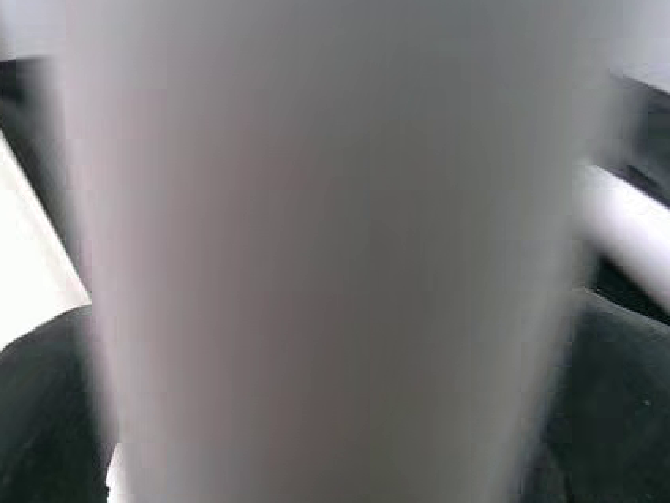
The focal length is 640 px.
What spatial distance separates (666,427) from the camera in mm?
66

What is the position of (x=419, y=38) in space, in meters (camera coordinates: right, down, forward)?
(0.006, -0.015, 0.046)

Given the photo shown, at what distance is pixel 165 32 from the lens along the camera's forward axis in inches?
1.85

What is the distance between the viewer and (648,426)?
68mm

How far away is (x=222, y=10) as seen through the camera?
1.74 inches

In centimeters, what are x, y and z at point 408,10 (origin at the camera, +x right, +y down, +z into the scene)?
(0.5, -1.7, 4.5)

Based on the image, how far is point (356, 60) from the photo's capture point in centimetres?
4.4

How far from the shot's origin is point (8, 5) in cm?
45.3

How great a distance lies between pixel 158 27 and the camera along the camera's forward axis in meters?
0.05

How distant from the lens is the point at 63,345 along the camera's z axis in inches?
2.57

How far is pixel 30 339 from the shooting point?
70mm
